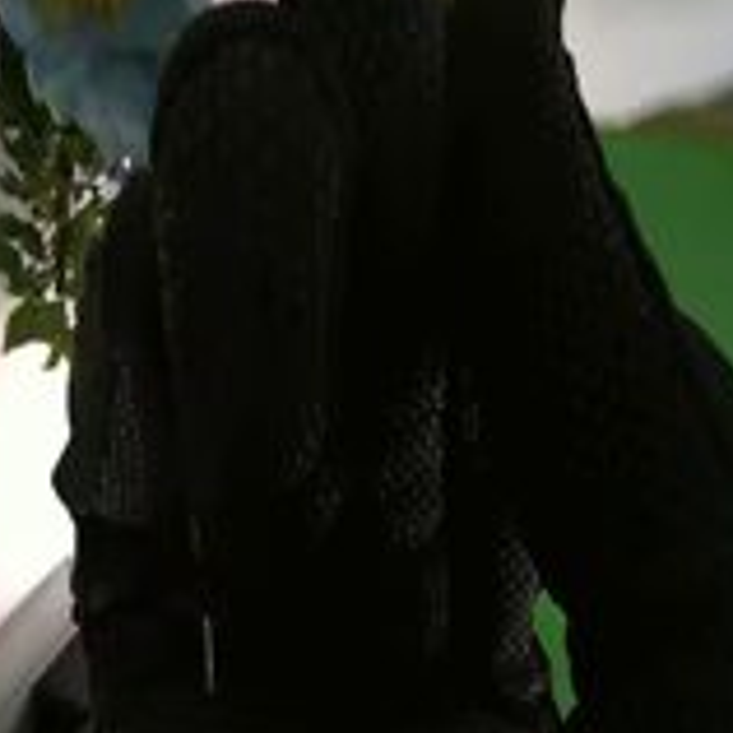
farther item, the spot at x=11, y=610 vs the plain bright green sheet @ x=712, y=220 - the spot at x=11, y=610
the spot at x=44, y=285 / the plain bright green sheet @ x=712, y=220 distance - 262 centimetres
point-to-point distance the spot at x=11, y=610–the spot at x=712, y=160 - 325 centimetres
